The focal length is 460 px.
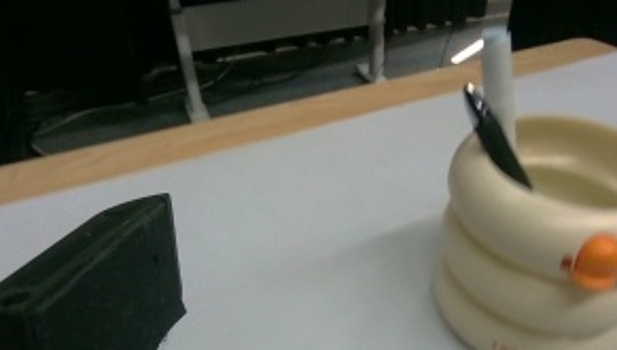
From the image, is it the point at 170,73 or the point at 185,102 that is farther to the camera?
the point at 170,73

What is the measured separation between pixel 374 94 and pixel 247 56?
1.759m

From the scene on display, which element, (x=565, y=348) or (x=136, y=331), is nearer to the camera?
(x=136, y=331)

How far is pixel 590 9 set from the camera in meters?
1.047

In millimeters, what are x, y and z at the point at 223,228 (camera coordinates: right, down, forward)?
(-56, 36, 316)

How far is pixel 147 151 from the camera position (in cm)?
43.9

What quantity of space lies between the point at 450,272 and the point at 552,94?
330mm

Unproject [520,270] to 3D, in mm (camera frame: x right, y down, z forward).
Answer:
(87, 39, 179)

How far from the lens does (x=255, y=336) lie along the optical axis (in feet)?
0.797

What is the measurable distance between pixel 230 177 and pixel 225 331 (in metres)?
0.144

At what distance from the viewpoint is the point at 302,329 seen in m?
0.244

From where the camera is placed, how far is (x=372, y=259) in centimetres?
28.1

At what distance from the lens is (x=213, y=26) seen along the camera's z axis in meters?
1.674

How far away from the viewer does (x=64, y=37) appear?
5.295 ft

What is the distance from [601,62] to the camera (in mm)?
526

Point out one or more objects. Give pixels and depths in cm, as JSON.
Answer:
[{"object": "white pen", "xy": [497, 77], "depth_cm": 18.5}, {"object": "orange knob", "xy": [596, 261], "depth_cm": 15.4}, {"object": "black pen", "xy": [497, 138], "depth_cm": 18.9}, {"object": "cream holder", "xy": [548, 259], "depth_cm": 16.4}]

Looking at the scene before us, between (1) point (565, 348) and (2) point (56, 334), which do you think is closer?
(2) point (56, 334)

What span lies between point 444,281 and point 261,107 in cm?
169.6
